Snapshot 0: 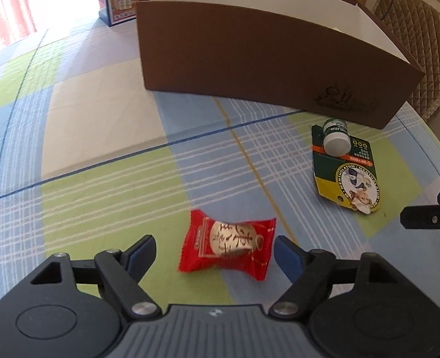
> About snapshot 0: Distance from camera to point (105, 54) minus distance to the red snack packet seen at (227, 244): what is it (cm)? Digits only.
15.6
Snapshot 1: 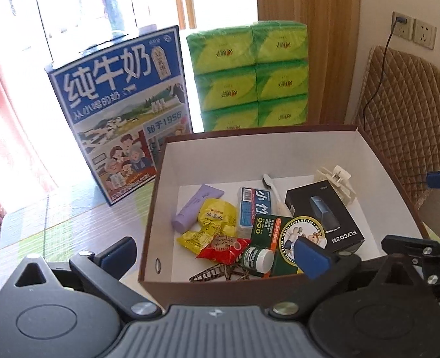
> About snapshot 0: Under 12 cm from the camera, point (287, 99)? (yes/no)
No.
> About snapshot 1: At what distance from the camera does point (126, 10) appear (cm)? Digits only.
139.8
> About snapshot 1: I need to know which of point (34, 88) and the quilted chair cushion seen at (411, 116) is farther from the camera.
point (34, 88)
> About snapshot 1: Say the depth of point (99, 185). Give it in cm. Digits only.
39.8
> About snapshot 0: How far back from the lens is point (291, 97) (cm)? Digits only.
27.5
